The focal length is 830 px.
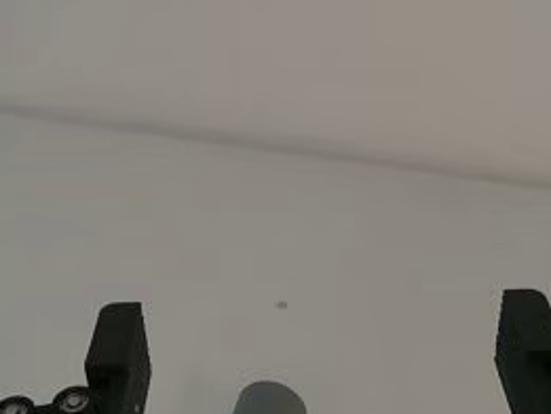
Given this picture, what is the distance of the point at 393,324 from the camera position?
1.517 feet

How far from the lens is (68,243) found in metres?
0.524

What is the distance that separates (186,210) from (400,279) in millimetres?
154

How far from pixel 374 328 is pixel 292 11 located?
255 mm

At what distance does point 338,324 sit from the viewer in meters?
0.462

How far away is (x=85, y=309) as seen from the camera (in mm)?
469

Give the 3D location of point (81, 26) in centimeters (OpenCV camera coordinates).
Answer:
(-15.3, -14.2, 65.8)

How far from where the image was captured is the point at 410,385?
420mm

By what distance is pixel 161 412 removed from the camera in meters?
0.402

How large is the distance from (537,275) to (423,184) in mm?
123

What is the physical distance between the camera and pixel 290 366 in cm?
43.2

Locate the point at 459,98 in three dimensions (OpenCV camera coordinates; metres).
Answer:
(0.132, -0.078, 0.595)

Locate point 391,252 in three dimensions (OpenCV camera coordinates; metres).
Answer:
(0.073, 0.029, 0.522)

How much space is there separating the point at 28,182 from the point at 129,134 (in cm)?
9.6

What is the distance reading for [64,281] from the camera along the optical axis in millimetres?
489

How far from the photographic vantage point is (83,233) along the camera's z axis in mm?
534

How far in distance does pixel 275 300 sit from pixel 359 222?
10.2 cm

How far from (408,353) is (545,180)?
231 millimetres
